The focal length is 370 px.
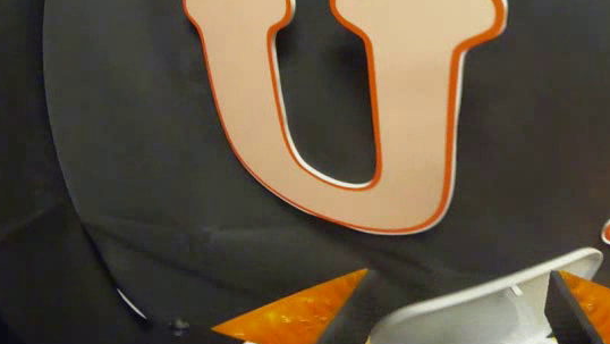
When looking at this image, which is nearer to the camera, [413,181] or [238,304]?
[413,181]

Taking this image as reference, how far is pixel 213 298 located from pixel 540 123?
739 mm

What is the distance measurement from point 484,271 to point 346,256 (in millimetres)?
195

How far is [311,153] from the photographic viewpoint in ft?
1.36

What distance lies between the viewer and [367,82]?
33.8 cm

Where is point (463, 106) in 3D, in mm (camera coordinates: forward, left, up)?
(304, -143, 68)

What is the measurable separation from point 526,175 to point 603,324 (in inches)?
10.92

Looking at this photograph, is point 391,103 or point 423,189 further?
point 423,189

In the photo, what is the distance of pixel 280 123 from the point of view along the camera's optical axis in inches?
16.19

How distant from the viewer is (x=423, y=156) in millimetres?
340

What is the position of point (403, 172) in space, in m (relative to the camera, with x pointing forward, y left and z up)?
(0.362, -0.099, 0.000)

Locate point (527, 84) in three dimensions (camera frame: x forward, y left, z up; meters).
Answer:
(0.266, -0.193, 0.086)

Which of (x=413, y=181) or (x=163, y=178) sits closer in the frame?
(x=413, y=181)

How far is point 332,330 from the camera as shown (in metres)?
0.11

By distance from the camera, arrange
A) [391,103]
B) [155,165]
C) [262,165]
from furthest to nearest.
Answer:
[155,165]
[262,165]
[391,103]

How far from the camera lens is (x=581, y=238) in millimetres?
335

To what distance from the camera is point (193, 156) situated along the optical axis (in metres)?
0.51

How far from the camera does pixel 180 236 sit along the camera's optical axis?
0.60m

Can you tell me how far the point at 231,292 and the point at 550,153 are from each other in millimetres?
670

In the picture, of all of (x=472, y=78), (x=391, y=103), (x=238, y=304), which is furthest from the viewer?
(x=238, y=304)

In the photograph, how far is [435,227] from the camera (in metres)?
0.40

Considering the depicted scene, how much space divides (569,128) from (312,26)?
0.28 metres

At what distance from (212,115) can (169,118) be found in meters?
0.08
